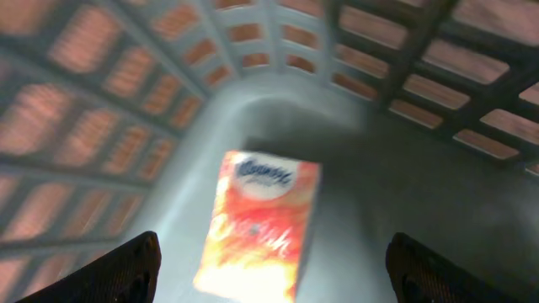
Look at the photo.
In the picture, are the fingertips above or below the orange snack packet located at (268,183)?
below
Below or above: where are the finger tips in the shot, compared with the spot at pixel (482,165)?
below
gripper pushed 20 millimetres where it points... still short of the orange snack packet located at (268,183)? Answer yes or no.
yes
